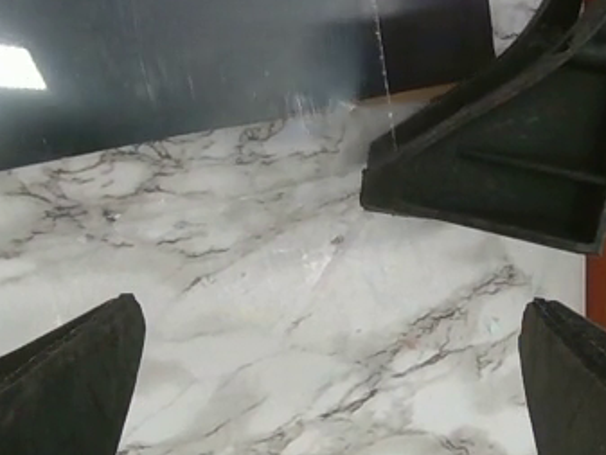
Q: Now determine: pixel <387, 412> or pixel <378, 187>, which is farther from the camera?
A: pixel <387, 412>
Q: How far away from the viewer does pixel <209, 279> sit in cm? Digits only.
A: 30.2
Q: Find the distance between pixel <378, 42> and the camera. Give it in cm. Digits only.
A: 30.9
